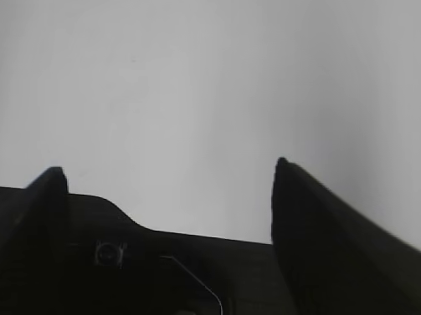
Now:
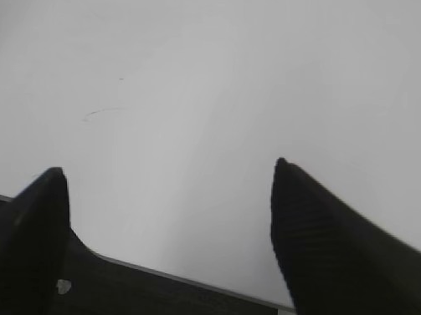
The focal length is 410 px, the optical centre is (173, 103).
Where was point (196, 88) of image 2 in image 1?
[207, 60]
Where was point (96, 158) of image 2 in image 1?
[130, 148]
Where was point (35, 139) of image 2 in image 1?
[72, 139]
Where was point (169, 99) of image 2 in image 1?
[184, 77]
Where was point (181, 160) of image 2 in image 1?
[206, 137]
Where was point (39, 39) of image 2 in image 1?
[45, 34]
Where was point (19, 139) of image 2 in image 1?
[58, 142]
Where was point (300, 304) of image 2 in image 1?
on the gripper
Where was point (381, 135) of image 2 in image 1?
[391, 79]
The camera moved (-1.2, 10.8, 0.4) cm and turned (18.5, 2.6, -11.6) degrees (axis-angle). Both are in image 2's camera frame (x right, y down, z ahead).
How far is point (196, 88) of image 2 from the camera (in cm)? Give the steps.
Same point in image 1: (207, 60)
Lens distortion: small
Without the rotation = (207, 60) rotated by (-18.5, -2.6, 11.6) degrees = (183, 199)
Disparity in y = 199 − 88 = 111 px
Pixels from centre = 199 − 103 = 96 px
Depth = (focal length × move down − pixels from centre × move ahead) / disparity = (410 × 10.8 − 96 × 0.4) / 111 = (4428 − 38.4) / 111 = 4389.6 / 111 = 39.5 cm
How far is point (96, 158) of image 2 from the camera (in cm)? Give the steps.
Same point in image 1: (130, 148)
Lens distortion: small
Without the rotation = (130, 148) rotated by (-18.5, -2.6, 11.6) degrees = (83, 279)
Disparity in y = 279 − 158 = 121 px
Pixels from centre = 279 − 103 = 176 px
Depth = (focal length × move down − pixels from centre × move ahead) / disparity = (410 × 10.8 − 176 × 0.4) / 121 = (4428 − 70.4) / 121 = 4357.6 / 121 = 36.0 cm
